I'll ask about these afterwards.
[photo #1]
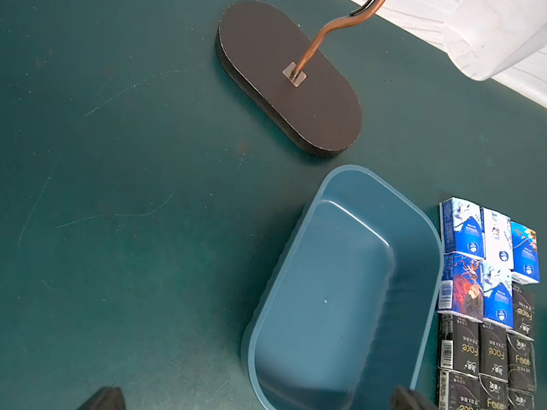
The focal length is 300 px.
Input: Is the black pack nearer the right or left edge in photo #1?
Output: Right
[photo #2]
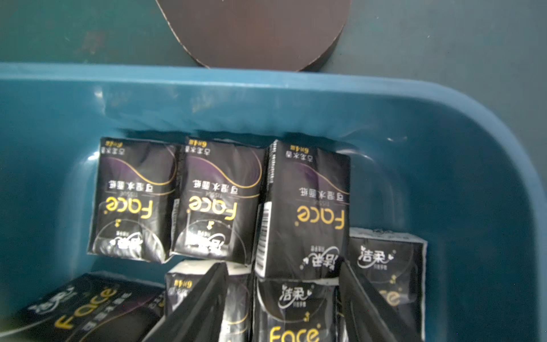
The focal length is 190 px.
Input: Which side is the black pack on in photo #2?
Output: Left
